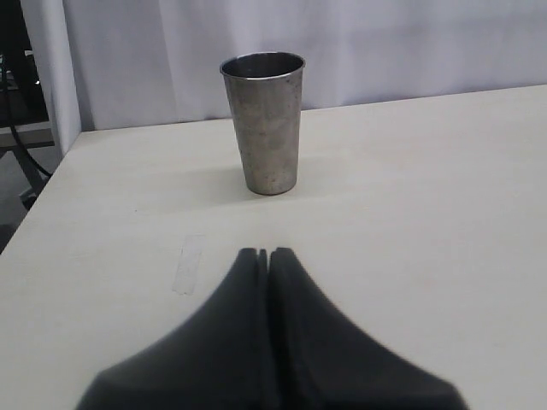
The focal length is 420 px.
which farther the surface at (406, 325) or the surface at (252, 183) ... The surface at (252, 183).
3D distance between the surface at (252, 183) and the surface at (273, 101) ... 115 mm.
the surface at (144, 171) farther than the surface at (273, 101) by ... 149 mm.
viewer distance to the surface at (497, 297) ... 348 mm.
d(the surface at (406, 325), the surface at (70, 342)) ... 265 mm.
shallower of the surface at (70, 342) and the surface at (355, 81) ... The surface at (70, 342).
Euclidean distance the surface at (497, 297) to the surface at (355, 81) ... 427 mm.
